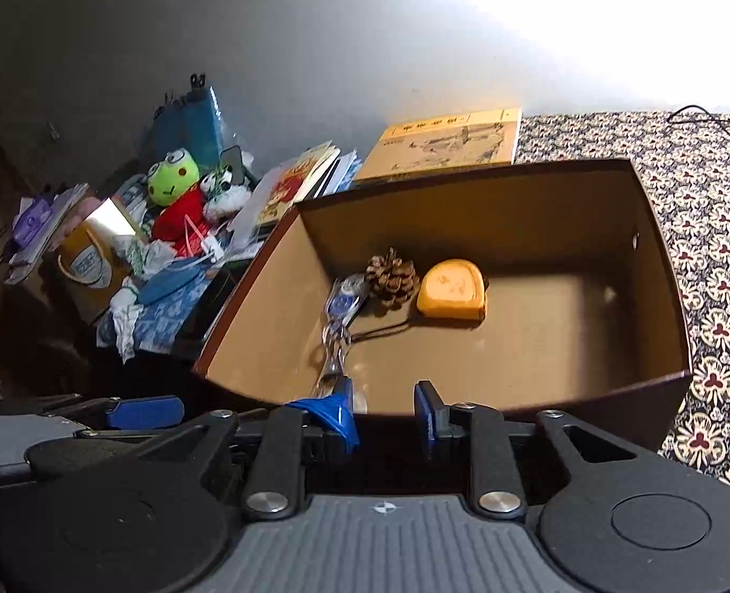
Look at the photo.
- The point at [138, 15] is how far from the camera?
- That's 0.638 metres.
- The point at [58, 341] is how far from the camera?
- That's 0.908 metres.
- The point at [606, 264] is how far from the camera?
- That's 0.307 metres.
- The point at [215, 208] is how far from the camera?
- That's 0.683 metres.
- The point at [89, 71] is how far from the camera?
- That's 0.812 metres.
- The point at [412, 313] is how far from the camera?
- That's 0.365 metres.
